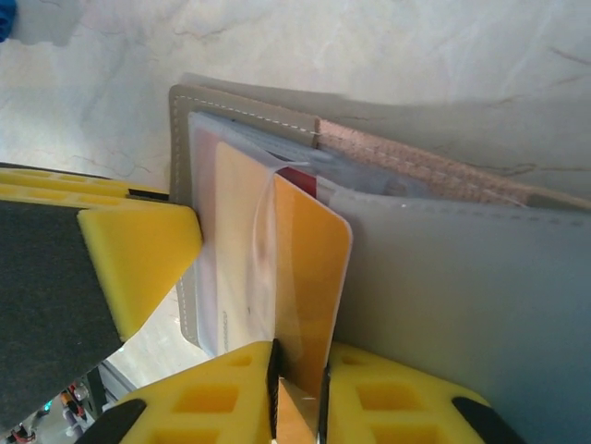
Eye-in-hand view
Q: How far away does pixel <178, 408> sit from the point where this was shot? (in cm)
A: 6.4 centimeters
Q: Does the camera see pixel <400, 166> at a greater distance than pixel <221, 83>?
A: No
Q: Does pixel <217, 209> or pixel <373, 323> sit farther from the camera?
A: Pixel <217, 209>
